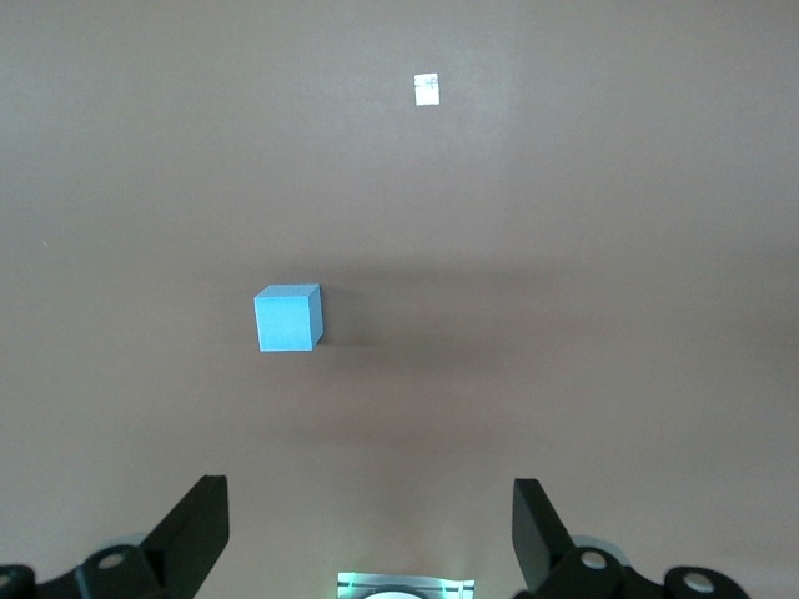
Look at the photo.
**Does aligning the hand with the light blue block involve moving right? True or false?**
False.

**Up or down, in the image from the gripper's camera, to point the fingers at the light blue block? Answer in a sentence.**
For the jaws to point directly at the light blue block, the camera frame direction is up.

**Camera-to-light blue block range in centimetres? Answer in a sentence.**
The light blue block is at a depth of 52 centimeters.

